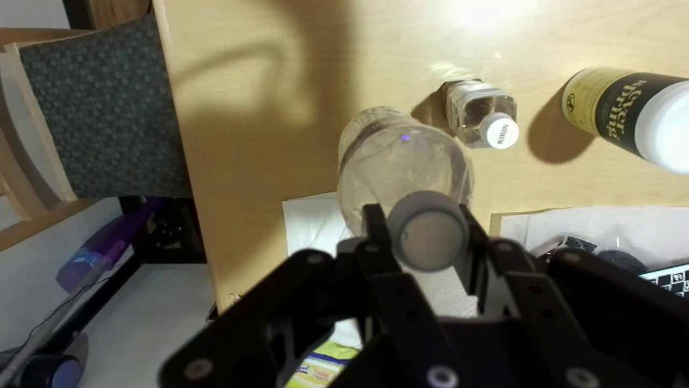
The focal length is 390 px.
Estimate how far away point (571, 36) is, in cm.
52.7
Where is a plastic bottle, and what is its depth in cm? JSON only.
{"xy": [627, 105], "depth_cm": 40.2}
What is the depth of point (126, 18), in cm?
127.1
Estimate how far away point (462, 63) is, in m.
0.550
